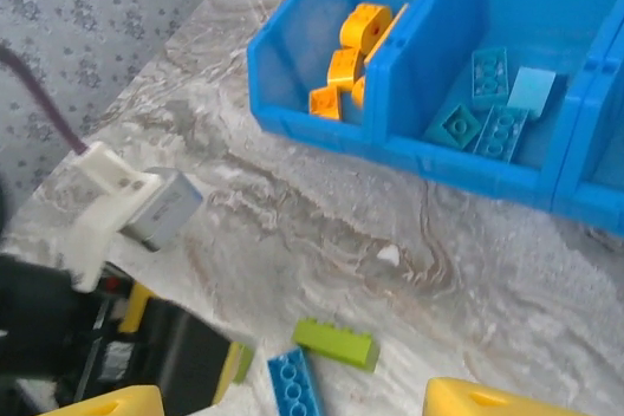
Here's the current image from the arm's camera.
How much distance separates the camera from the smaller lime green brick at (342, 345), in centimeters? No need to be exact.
Approx. 35 cm

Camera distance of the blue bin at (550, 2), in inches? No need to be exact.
Approx. 18 in

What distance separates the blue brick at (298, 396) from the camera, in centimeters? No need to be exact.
Approx. 36 cm

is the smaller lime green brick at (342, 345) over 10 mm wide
Yes

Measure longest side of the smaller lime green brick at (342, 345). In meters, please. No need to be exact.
Approx. 0.07 m

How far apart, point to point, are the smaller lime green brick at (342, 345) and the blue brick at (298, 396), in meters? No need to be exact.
Approx. 0.06 m

